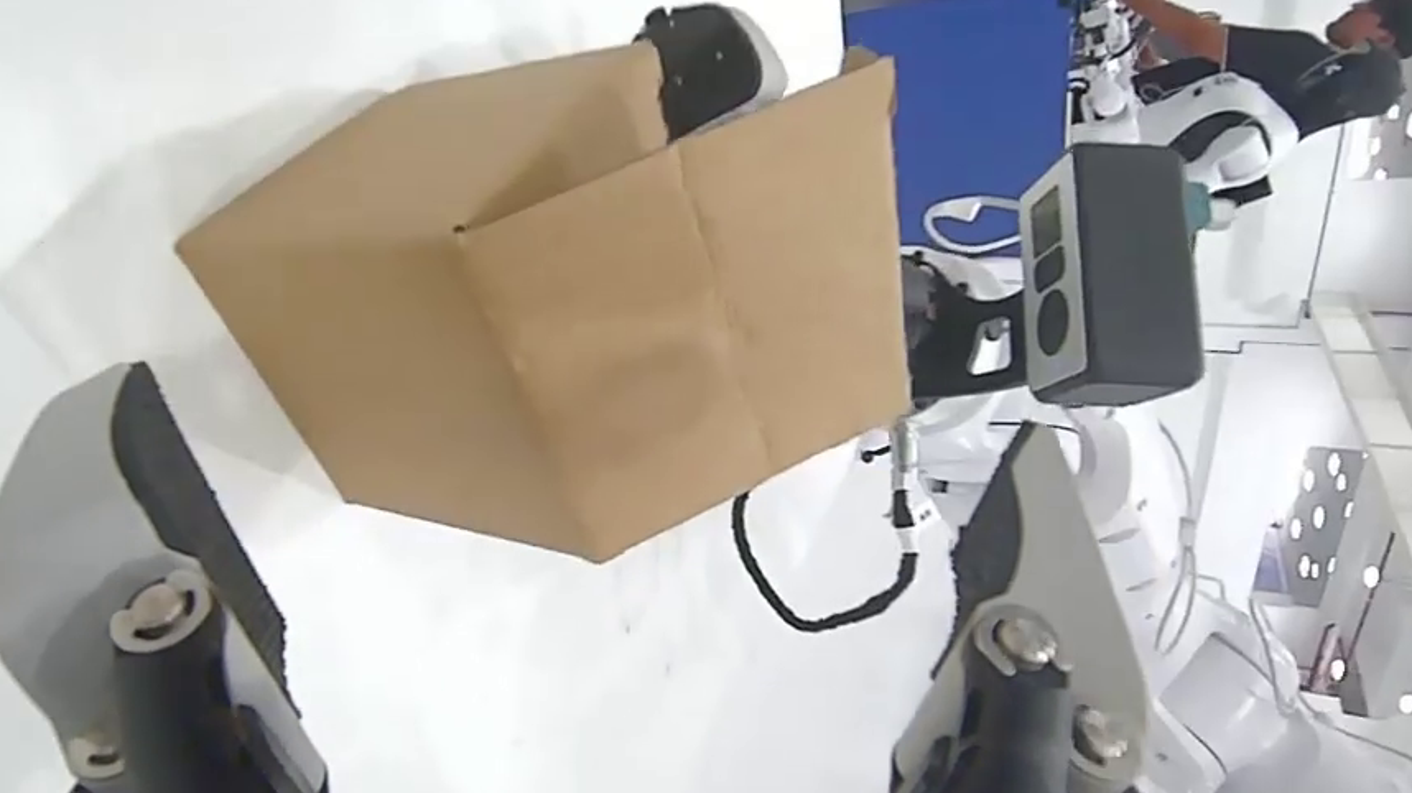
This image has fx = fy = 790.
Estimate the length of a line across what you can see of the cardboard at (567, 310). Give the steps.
Physical size ~ 14.5 cm
Endpoints: (255, 367), (898, 251)
Size in pixels = sqrt((898 - 255)**2 + (367 - 251)**2) = 653 px
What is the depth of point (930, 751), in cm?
7.9
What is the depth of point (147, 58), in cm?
15.8
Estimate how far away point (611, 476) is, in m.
0.157
